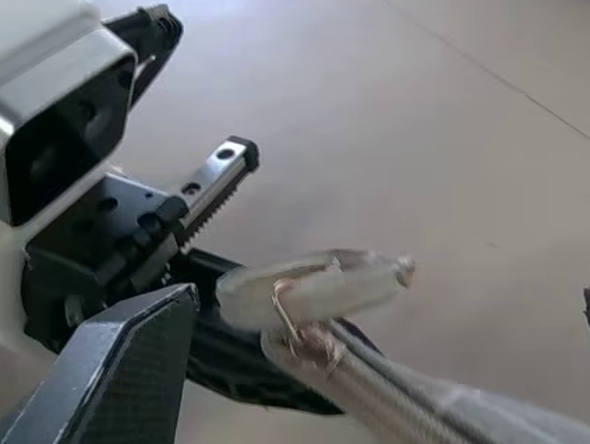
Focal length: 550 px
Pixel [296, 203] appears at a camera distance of 29cm.
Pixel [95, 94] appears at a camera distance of 14cm.
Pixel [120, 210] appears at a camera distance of 17cm.
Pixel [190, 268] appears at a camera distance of 18cm.
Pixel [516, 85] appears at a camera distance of 34cm.
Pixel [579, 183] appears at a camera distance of 28cm.
